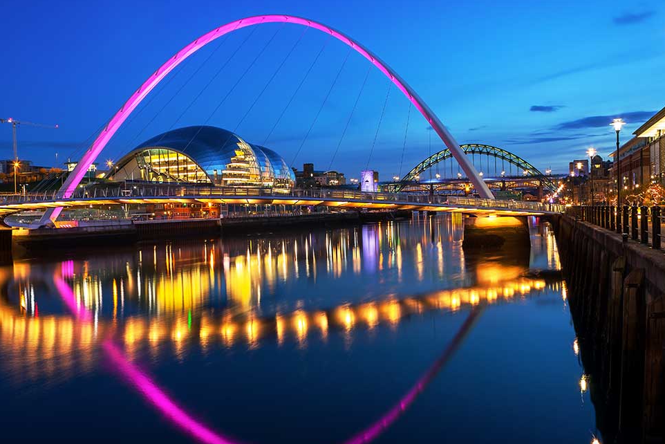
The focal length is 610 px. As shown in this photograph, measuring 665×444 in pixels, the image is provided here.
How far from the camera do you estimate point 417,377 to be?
13.9 m

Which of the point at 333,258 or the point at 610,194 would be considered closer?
the point at 333,258

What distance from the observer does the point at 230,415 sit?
11.4 m

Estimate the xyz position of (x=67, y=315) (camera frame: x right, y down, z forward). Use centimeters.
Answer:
(-998, 350, 2248)

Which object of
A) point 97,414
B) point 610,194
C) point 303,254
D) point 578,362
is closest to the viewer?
point 97,414

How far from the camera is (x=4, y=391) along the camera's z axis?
13.0 m

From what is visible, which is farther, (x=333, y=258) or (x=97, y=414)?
(x=333, y=258)

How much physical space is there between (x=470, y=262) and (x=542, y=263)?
4303 mm

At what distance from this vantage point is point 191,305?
24178 millimetres

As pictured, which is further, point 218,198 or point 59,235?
point 59,235

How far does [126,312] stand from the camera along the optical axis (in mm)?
22904

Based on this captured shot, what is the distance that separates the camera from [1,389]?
13.1 m

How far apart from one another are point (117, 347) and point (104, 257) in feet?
98.7

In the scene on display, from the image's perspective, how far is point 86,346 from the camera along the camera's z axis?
1728 cm

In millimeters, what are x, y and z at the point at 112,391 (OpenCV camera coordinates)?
(-4761, 3671, 12930)

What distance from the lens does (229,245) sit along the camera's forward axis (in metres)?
57.1

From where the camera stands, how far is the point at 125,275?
112 ft

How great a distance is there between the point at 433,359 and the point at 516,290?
12.4 m

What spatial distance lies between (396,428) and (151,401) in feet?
16.7

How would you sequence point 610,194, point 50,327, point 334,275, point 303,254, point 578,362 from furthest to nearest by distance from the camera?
point 610,194 → point 303,254 → point 334,275 → point 50,327 → point 578,362

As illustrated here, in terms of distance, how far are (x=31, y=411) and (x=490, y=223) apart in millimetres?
39414

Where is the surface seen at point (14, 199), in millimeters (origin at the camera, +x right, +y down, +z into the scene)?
(-23268, -1639, 43631)

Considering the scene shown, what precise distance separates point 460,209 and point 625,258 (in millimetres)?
30105
